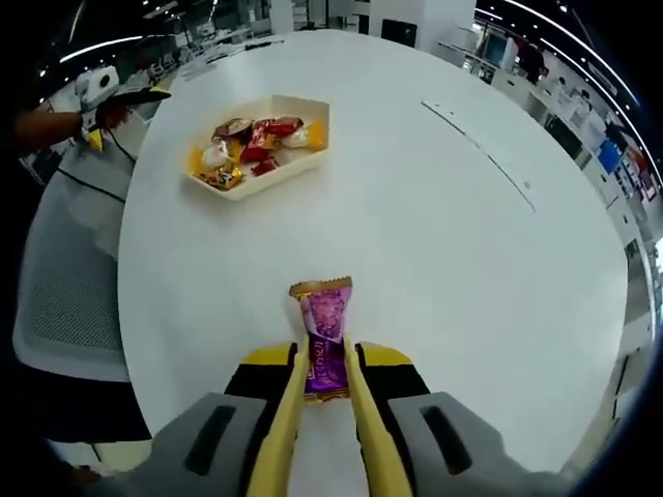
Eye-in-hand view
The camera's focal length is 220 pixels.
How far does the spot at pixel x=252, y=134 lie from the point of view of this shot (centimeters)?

approx. 25.1 centimeters

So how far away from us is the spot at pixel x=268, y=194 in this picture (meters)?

approx. 0.226 meters

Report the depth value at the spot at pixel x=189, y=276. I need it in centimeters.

approx. 18.5 centimeters

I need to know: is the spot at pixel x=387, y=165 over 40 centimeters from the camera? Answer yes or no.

no

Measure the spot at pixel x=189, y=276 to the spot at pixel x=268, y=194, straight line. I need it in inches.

approx. 4.8 inches

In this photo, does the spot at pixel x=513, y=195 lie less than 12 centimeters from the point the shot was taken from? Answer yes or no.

no

